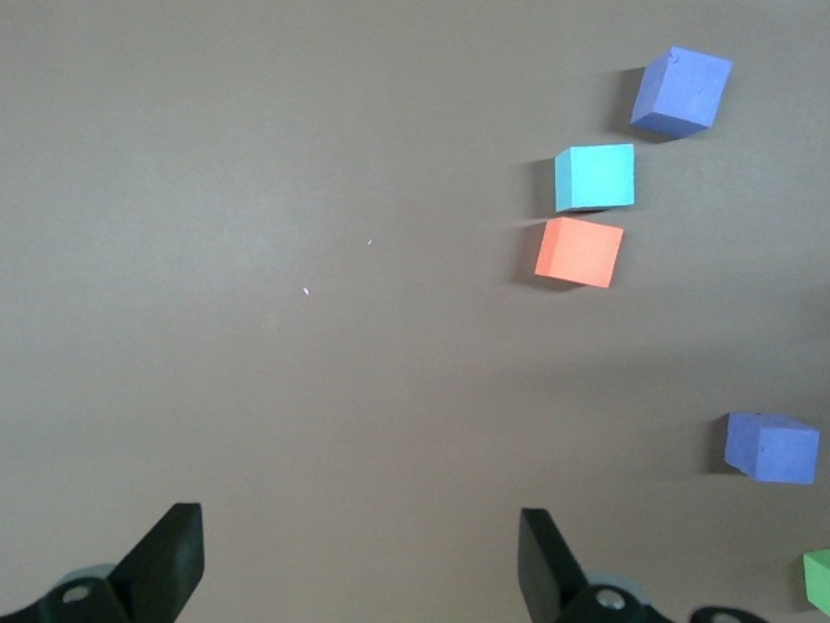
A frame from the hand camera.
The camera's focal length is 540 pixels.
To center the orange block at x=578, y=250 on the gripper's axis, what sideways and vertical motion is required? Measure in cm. To line the gripper up with the orange block at x=578, y=250 in its own frame, it should move 19.2 centimetres to the right and 11.1 centimetres up.
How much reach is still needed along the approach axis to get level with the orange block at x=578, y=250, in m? Approx. 0.383 metres.
